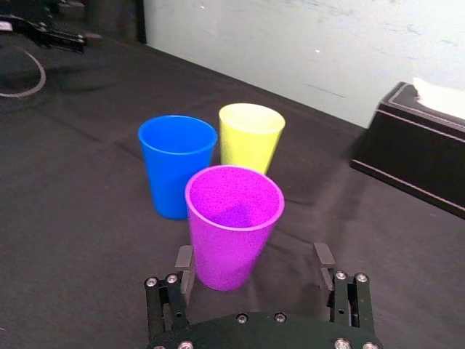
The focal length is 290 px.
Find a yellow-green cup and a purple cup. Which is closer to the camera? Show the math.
Yellow-green cup: pixel (245, 145), depth ≈ 26.4 cm
Purple cup: pixel (235, 203), depth ≈ 23.2 cm
Depths: 23.2 < 26.4
Closer: purple cup
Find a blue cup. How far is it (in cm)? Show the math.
Pixel: (178, 142)
Edges: (156, 209), (183, 115)
Size in pixels = sqrt((183 - 156)^2 + (209 - 115)^2) = 98 px
True size ≈ 9.1 cm
Depth = focal length * true size / size in pixels = 290 * 9.1 / 98 = 26.9 cm
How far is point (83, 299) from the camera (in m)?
0.200
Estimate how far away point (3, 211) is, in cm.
24.9
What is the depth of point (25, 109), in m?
0.390
